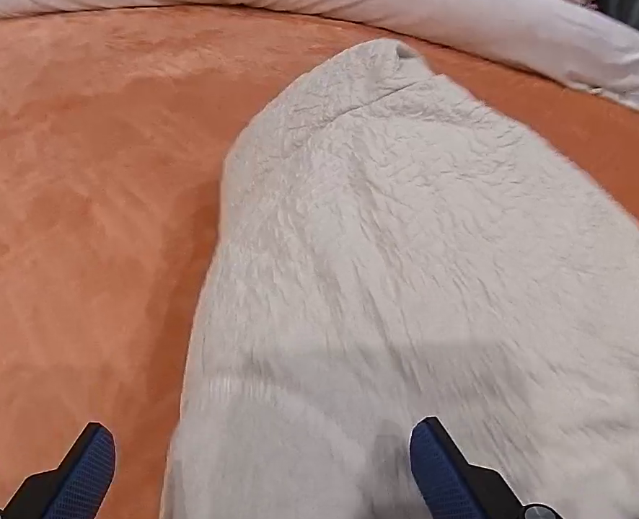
From the camera's viewpoint, is the point at <435, 147> closer in than the point at <176, 290>?
Answer: Yes.
Point to the big fluffy white garment, then give the depth in inches.
Answer: <405, 289>, 5.9 in
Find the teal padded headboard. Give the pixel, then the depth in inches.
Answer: Teal padded headboard not found.
